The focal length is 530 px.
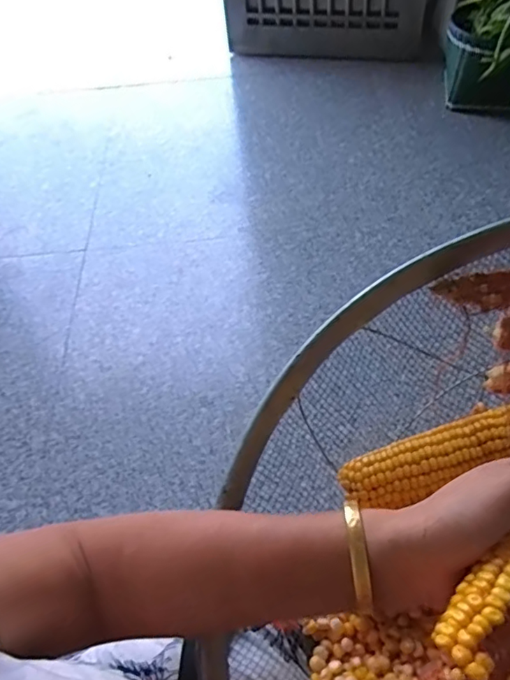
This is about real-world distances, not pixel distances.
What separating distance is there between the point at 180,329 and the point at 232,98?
33.01 inches

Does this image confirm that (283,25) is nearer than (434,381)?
No

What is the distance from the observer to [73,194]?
1360mm

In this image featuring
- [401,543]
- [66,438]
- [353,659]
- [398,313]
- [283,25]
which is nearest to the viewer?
[401,543]

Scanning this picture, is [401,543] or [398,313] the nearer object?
[401,543]

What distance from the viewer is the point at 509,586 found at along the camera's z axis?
0.231m

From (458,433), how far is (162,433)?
0.622m

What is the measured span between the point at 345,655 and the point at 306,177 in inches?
45.32

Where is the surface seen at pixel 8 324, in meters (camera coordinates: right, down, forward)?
(-0.486, -0.022, 1.091)

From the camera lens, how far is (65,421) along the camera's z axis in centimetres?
93.4

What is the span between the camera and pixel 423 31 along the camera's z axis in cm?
160.2

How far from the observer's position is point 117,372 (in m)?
1.010

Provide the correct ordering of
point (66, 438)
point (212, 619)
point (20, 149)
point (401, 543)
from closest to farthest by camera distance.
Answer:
1. point (401, 543)
2. point (212, 619)
3. point (66, 438)
4. point (20, 149)

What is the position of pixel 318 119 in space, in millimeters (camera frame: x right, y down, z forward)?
(175, -579, 1494)

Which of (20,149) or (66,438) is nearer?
(66,438)

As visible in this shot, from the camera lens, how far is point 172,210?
128.8 cm

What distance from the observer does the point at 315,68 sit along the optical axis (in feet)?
5.555

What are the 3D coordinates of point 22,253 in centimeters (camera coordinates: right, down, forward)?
(-50.9, -18.1, 123.4)

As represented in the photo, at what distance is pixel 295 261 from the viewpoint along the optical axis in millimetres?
1161

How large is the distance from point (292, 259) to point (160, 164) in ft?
1.631

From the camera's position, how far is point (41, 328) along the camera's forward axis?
42.71 inches

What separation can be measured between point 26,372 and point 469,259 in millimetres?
855

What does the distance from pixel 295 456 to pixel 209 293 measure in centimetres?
74.4
